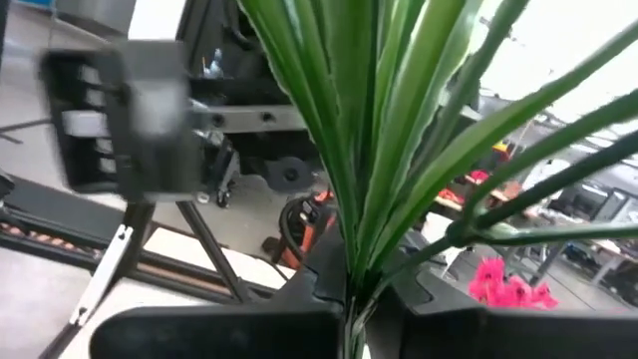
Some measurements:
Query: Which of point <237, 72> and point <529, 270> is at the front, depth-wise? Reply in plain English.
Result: The nearer one is point <237, 72>.
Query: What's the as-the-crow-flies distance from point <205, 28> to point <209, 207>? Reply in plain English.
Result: It's about 2346 mm.
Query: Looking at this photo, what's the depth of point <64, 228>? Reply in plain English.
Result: 589 mm, roughly.
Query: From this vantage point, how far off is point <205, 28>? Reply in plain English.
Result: It's 453 mm away.
